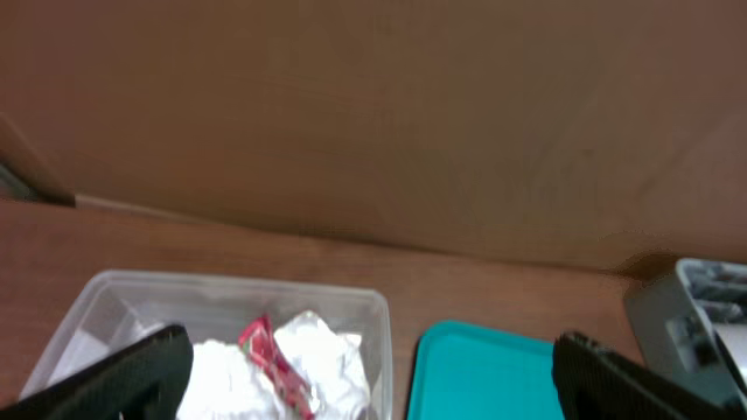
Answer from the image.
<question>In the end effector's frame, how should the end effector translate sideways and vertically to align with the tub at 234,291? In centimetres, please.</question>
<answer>15.6 cm to the left, 19.2 cm down</answer>
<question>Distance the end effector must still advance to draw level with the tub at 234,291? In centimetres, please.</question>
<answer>26.7 cm</answer>
